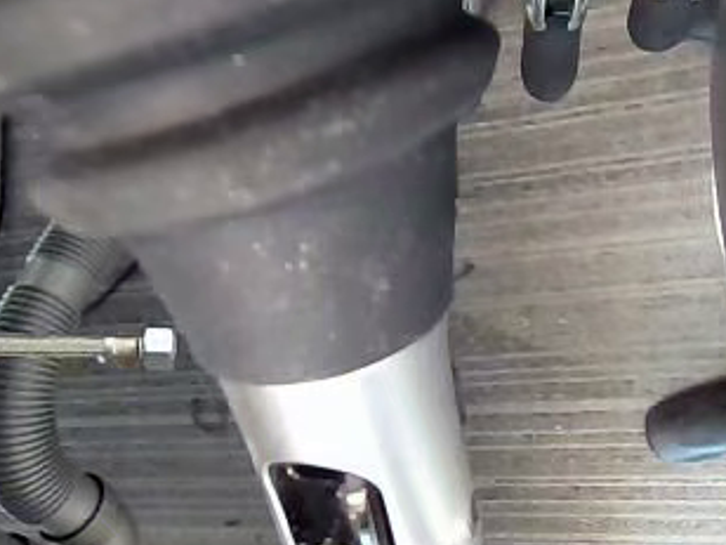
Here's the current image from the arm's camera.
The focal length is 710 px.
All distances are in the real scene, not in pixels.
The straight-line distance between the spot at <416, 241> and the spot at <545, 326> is 60.1 centimeters.
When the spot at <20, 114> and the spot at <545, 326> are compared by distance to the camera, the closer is the spot at <20, 114>.
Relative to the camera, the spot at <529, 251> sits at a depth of 62.7 centimeters.
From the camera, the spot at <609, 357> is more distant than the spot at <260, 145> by 57.9 centimeters.
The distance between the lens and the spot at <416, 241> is 6.4 centimeters.
